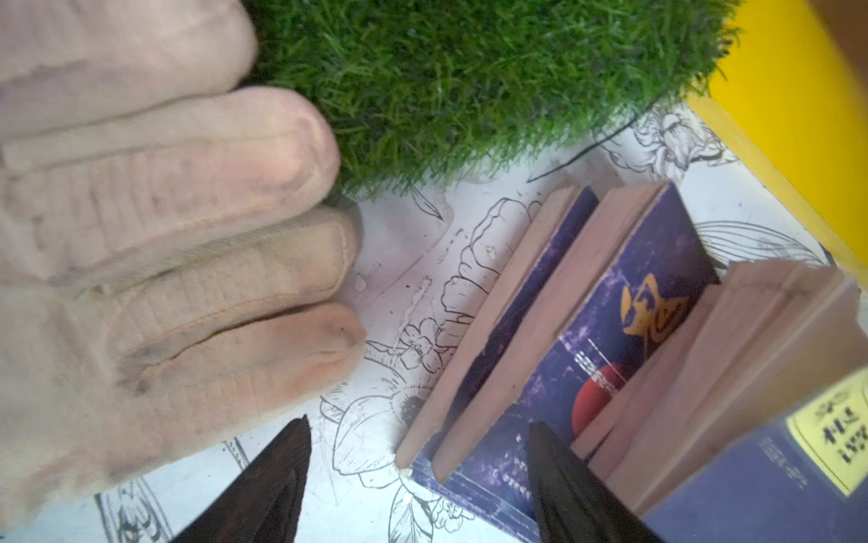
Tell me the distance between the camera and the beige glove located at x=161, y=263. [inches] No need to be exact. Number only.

4

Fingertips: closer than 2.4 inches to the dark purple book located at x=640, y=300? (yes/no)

No.

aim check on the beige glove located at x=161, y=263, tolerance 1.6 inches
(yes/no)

No.

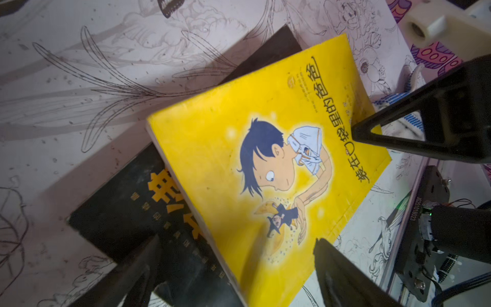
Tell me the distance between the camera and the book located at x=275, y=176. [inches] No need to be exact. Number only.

5

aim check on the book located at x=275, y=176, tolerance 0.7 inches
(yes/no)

No.

